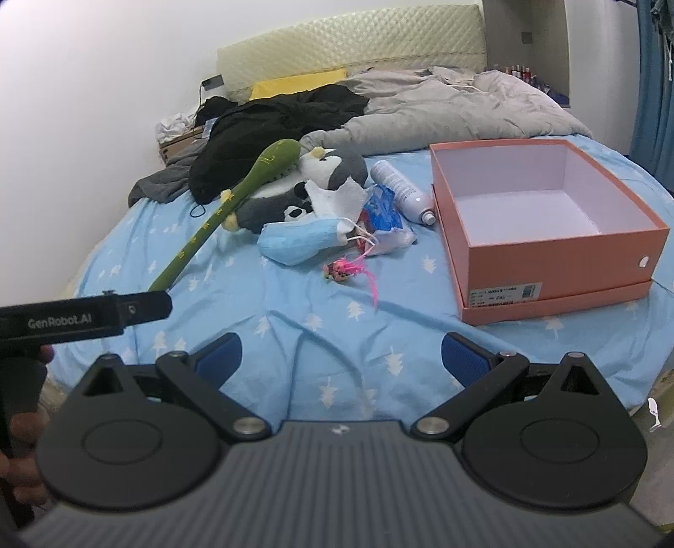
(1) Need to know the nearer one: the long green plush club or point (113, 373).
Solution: point (113, 373)
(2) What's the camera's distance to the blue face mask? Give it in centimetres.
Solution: 49.4 cm
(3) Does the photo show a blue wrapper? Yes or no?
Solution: yes
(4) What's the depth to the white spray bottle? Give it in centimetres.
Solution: 56.2 cm
